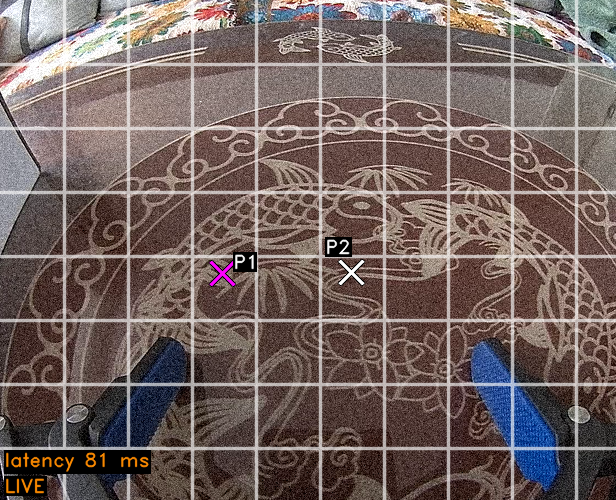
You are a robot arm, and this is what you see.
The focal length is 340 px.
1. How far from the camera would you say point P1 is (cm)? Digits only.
13.5
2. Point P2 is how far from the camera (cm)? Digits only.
13.3
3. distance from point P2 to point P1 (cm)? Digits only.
5.2
